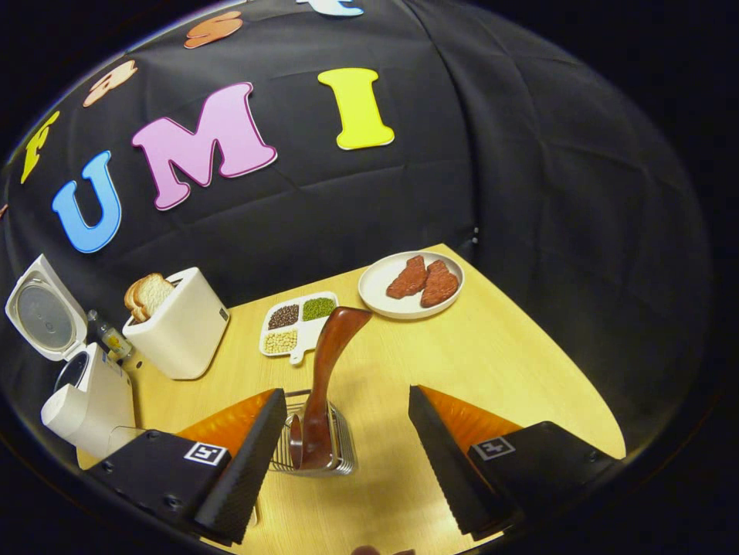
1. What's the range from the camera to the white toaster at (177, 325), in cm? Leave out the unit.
32.2
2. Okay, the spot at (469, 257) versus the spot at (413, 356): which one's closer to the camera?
spot at (413, 356)
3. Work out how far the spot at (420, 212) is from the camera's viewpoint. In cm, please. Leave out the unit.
70.6
